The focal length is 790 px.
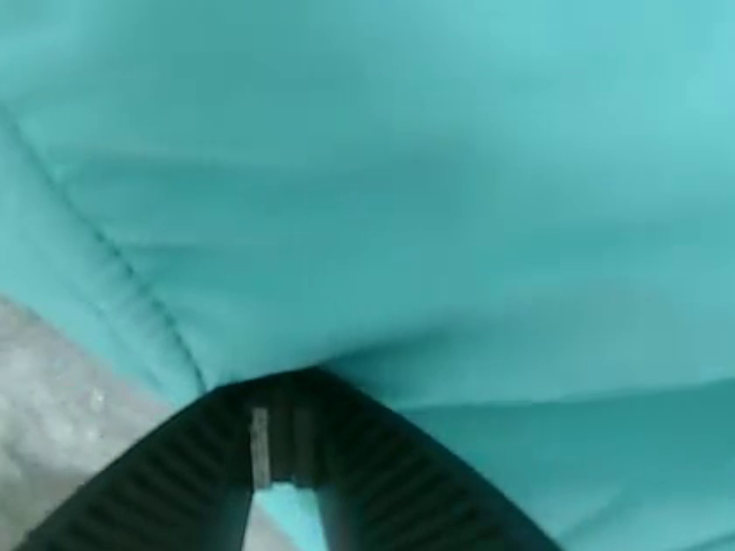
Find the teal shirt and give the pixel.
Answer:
(478, 91)

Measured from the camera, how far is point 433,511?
0.095 meters

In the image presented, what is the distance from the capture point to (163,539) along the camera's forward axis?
0.298ft

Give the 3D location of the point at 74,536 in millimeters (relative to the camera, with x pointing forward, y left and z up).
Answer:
(89, 33, -29)

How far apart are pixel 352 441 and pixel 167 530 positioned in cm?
2.8

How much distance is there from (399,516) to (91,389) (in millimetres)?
60

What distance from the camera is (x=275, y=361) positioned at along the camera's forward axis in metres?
0.123

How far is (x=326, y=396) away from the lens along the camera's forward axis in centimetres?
12.0

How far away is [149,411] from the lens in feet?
0.421

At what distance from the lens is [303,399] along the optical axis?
119mm

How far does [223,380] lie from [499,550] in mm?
52

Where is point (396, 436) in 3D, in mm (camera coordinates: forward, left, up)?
(109, -4, -22)

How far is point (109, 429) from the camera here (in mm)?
131

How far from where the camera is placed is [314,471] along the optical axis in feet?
0.381
